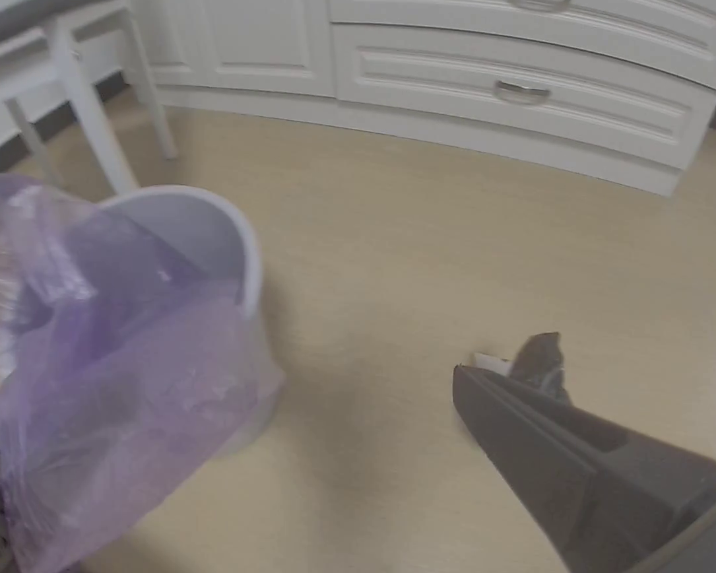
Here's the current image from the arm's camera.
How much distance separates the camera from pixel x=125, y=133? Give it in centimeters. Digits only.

81.2

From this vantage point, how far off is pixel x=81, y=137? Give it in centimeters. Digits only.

80.5

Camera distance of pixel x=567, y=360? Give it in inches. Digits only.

17.6

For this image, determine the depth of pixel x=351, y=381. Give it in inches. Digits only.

17.2

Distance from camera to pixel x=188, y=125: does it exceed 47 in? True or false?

False.

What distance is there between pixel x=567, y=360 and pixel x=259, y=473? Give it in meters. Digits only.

0.409

